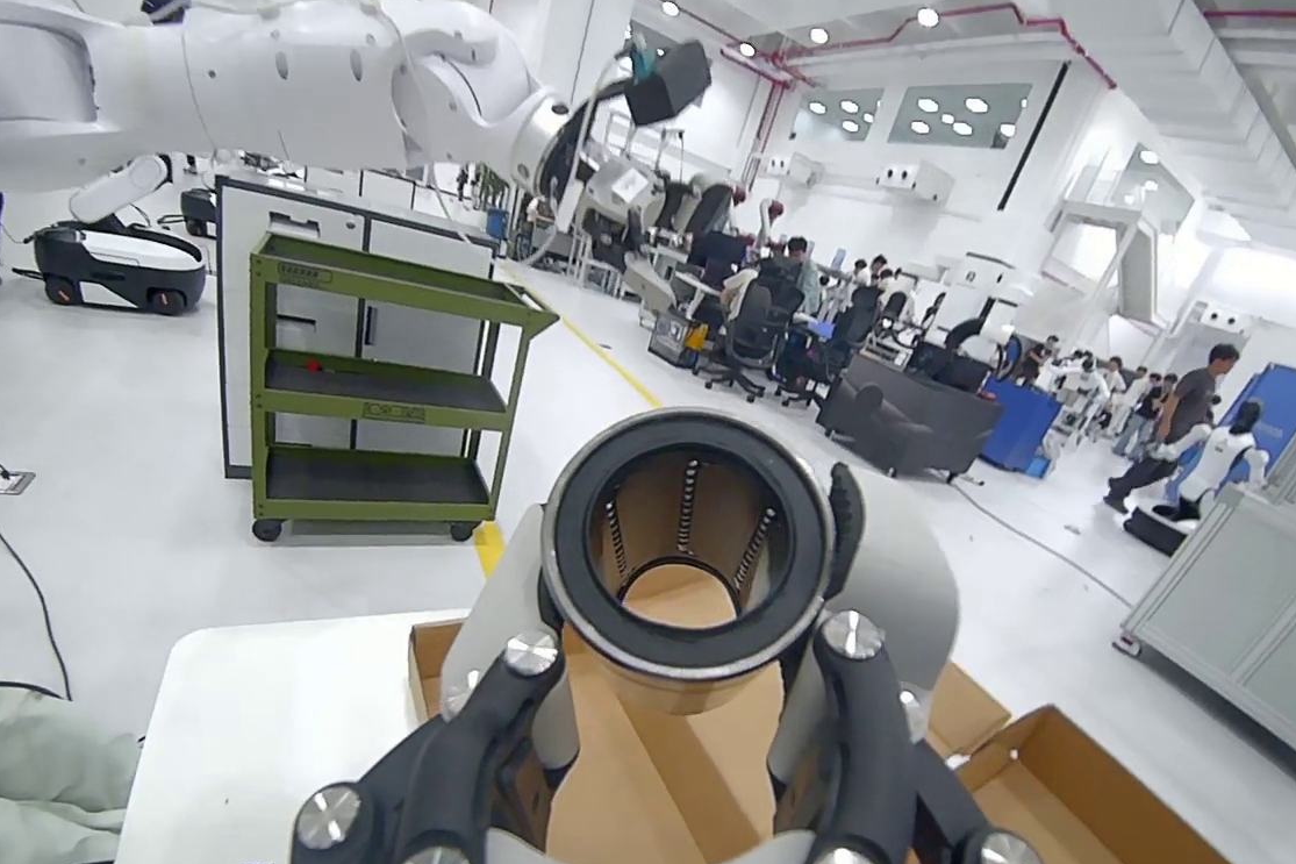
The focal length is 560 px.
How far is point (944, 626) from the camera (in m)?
0.090
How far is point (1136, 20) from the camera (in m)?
2.974
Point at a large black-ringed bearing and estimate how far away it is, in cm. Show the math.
Location: (717, 654)
Edges: (544, 526), (830, 564)
Size in pixels = sqrt((830 - 544)**2 + (564 - 526)**2) = 289 px
Physical size ~ 5.1 cm
Depth = focal length * physical size / size in pixels = 560 * 5.1 / 289 = 9.9 cm
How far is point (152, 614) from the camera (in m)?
1.203
